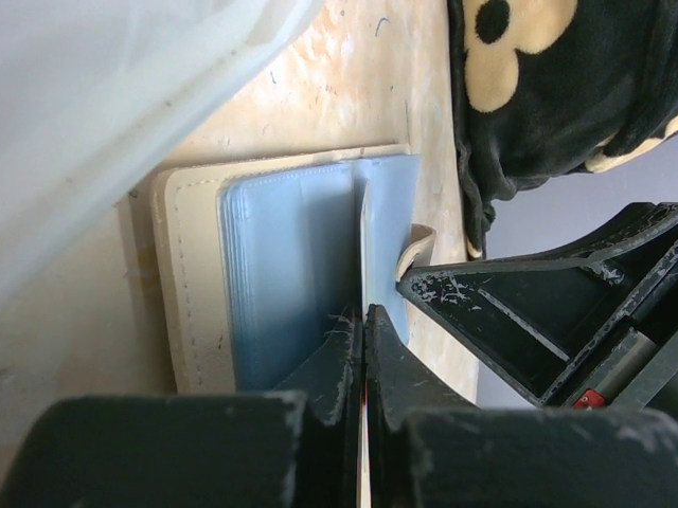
Q: So how far away from us is the point at (x=203, y=383) in this picture (cm)? Roughly is fine.
A: 10
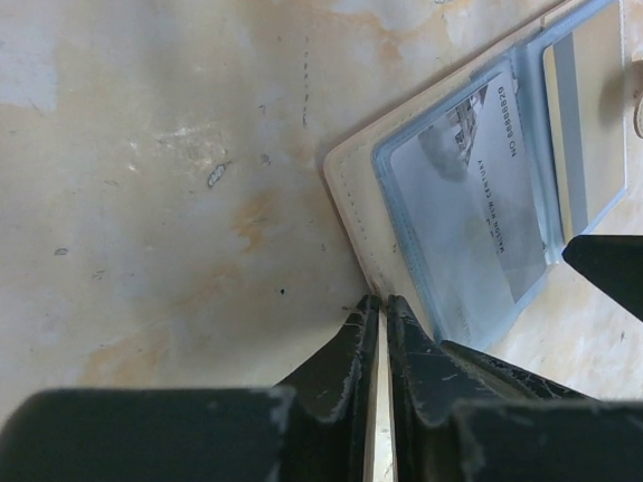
Q: So how far away from us is the point at (x=390, y=270) in this picture (cm)? Roughly is fine.
A: 15
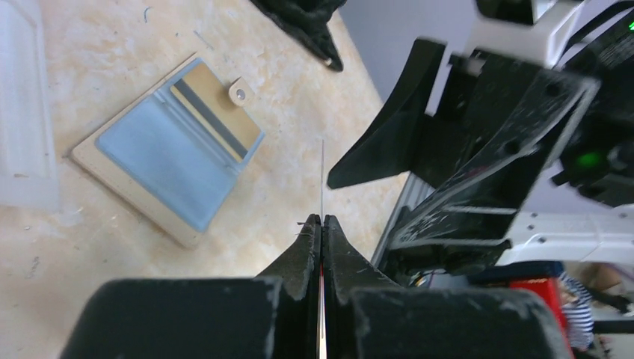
Q: So how far away from us is the point at (x=567, y=128) in this picture (cm)? Roughly is fine.
A: 16
